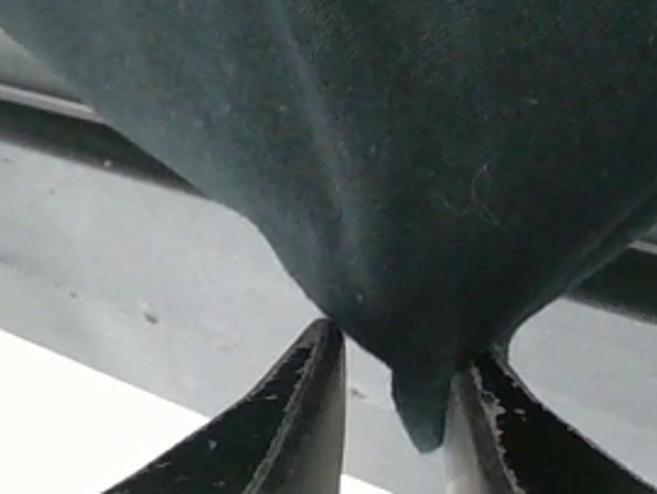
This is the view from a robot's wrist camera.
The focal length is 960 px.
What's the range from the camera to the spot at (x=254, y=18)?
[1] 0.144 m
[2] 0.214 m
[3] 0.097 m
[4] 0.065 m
1
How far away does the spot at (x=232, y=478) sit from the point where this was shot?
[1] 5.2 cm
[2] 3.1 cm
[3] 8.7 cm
3
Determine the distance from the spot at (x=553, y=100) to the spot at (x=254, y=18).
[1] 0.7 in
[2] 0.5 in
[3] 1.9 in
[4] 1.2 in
3
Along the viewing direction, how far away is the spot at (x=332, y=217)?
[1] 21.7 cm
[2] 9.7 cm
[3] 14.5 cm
3
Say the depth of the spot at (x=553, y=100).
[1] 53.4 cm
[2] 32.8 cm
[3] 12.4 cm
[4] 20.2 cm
3
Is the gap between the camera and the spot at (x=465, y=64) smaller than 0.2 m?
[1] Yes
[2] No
1
